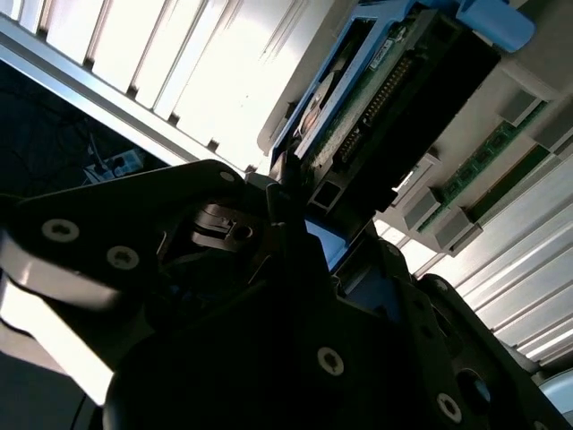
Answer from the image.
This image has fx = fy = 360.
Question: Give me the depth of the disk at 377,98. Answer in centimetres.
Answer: Approximately 11.4cm.

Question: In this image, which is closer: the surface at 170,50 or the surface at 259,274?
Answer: The surface at 259,274.

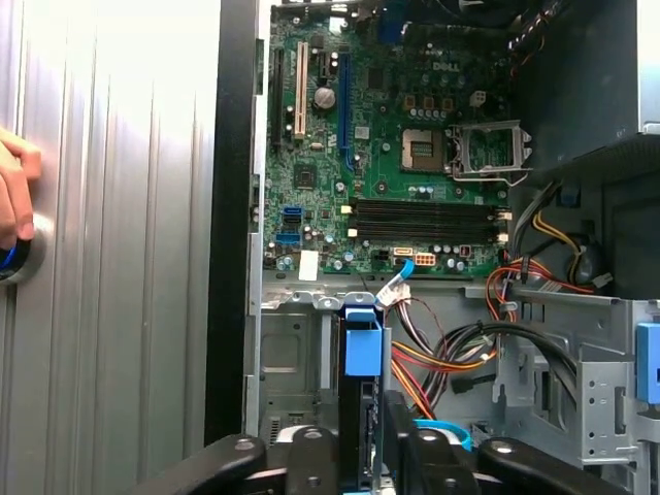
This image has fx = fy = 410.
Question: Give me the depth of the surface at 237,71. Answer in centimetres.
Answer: Approximately 21.4cm.

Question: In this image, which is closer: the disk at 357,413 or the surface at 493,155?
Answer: The disk at 357,413.

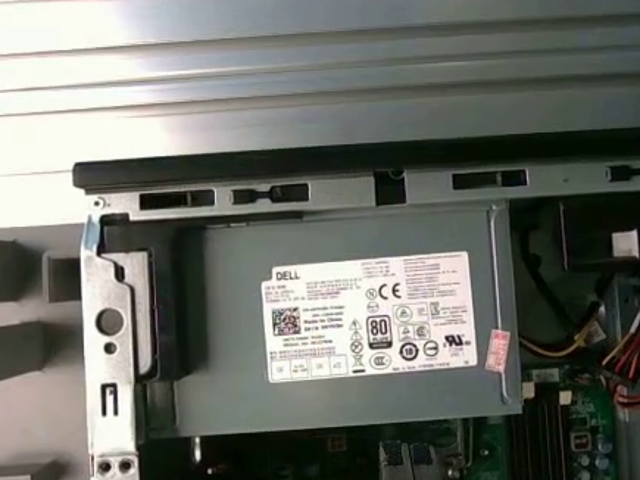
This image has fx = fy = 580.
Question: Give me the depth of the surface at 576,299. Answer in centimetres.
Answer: Approximately 35.3cm.

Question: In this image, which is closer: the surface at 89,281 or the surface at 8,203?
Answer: The surface at 89,281.

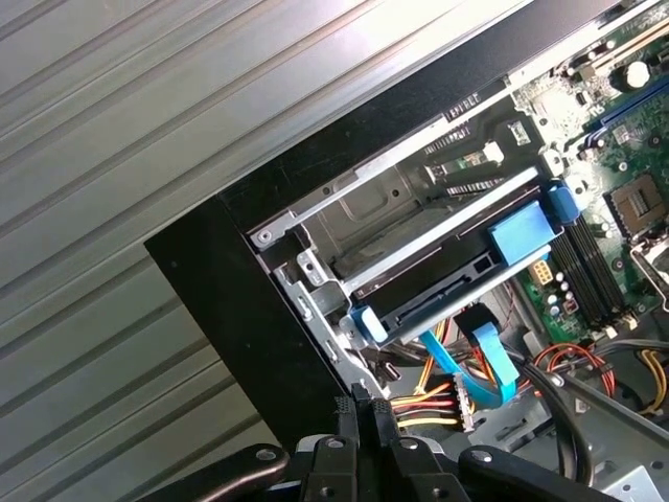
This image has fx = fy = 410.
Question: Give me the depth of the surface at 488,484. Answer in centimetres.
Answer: Approximately 9.6cm.

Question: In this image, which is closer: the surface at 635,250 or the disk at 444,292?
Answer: The disk at 444,292.

